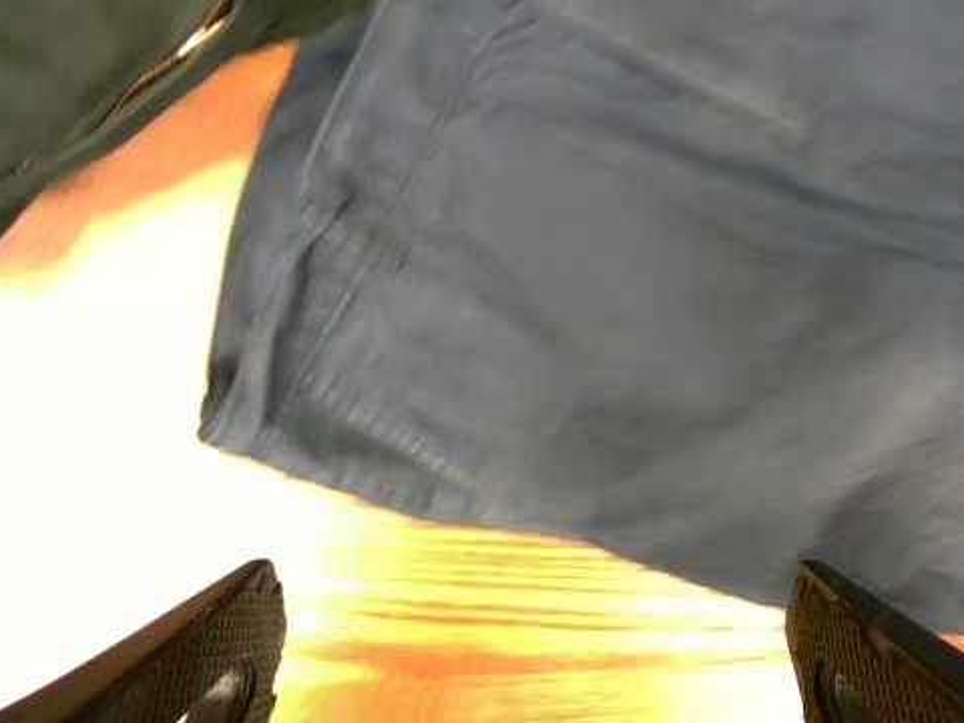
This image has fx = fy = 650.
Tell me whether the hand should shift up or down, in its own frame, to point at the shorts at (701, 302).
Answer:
Down.
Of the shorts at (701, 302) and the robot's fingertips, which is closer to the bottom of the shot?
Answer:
The robot's fingertips.
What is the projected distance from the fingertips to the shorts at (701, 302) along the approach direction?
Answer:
Roughly 0.217 m.
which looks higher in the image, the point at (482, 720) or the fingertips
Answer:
The fingertips.
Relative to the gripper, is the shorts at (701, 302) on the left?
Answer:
No.
